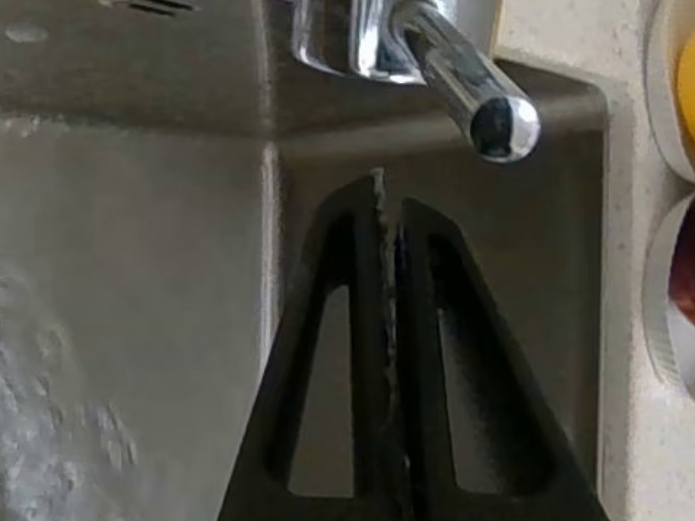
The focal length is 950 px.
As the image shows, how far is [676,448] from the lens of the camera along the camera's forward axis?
19.45 inches

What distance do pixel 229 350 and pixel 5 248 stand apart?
0.516ft

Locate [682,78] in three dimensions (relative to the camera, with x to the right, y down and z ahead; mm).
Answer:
(165, -90, 479)

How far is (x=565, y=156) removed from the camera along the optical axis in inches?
18.90

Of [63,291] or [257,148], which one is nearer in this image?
[63,291]

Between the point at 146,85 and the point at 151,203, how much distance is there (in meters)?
0.12

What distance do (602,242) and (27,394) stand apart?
0.29 metres

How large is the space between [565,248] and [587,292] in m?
0.02

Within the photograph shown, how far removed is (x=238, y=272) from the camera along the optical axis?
22.14 inches

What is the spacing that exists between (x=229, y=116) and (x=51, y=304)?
135mm

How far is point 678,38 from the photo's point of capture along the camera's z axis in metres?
0.48

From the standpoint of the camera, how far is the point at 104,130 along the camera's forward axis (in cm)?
49.5

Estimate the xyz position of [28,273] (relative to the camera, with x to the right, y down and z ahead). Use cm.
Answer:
(-15.5, 0.6, 45.2)

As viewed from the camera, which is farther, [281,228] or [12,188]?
[281,228]

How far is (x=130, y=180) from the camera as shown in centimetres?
50.7

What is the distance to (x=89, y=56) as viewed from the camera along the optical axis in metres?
0.35

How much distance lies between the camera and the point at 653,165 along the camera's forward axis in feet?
1.56

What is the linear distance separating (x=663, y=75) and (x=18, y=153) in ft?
1.04

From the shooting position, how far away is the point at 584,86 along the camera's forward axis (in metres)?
0.45

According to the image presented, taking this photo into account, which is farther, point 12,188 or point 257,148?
point 257,148

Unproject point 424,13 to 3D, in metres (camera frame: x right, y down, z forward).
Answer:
(0.017, -0.055, 0.211)
